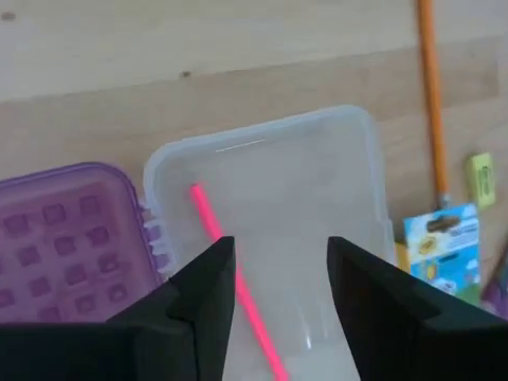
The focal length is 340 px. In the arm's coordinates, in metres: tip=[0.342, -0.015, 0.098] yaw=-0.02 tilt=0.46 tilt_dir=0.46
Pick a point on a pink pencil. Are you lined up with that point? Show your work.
Pink pencil: pixel (209, 218)
Going straight down, the gripper lands at: (201, 205)
Error right in the image ≈ 0.004 m
Error up in the image ≈ -0.008 m
Image right, in the arm's axes = (cos(yaw), sin(yaw)) = (cos(-0.02), sin(-0.02)) = (1.000, -0.020)
Image up, in the arm's axes = (-sin(yaw), cos(yaw)) = (0.020, 1.000)
Move = error right × image right + error up × image up = 0.004 × (1.000, -0.020) + (-0.008) × (0.020, 1.000) = (0.004, -0.008) m
New position = tip + move = (0.342, -0.015) + (0.004, -0.008) = (0.346, -0.023) m
Distance to move = √(0.004² + (-0.008)²) = 0.009 m
Lined up (within 0.02 m)? 0.009 < 0.02, so yes
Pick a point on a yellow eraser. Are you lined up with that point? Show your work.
Yellow eraser: pixel (478, 164)
Going straight down, the gripper lands at: (201, 205)
Error right in the image ≈ 0.228 m
Error up in the image ≈ 0.019 m
Image right, in the arm's axes = (cos(yaw), sin(yaw)) = (cos(-0.02), sin(-0.02)) = (1.000, -0.020)
Image up, in the arm's axes = (-sin(yaw), cos(yaw)) = (0.020, 1.000)
Move = error right × image right + error up × image up = 0.228 × (1.000, -0.020) + 0.019 × (0.020, 1.000) = (0.228, 0.014) m
New position = tip + move = (0.342, -0.015) + (0.228, 0.014) = (0.570, -0.001) m
Distance to move = √(0.228² + 0.014²) = 0.228 m
Lined up (within 0.02 m)? 0.228 ≥ 0.02, so no
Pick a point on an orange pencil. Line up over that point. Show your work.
Orange pencil: pixel (427, 16)
Going straight down, the gripper lands at: (201, 205)
Error right in the image ≈ 0.167 m
Error up in the image ≈ 0.125 m
Image right, in the arm's axes = (cos(yaw), sin(yaw)) = (cos(-0.02), sin(-0.02)) = (1.000, -0.020)
Image up, in the arm's axes = (-sin(yaw), cos(yaw)) = (0.020, 1.000)
Move = error right × image right + error up × image up = 0.167 × (1.000, -0.020) + 0.125 × (0.020, 1.000) = (0.170, 0.122) m
New position = tip + move = (0.342, -0.015) + (0.170, 0.122) = (0.512, 0.107) m
Distance to move = √(0.170² + 0.122²) = 0.209 m
Lined up already (within 0.02 m)? 0.209 ≥ 0.02, so no
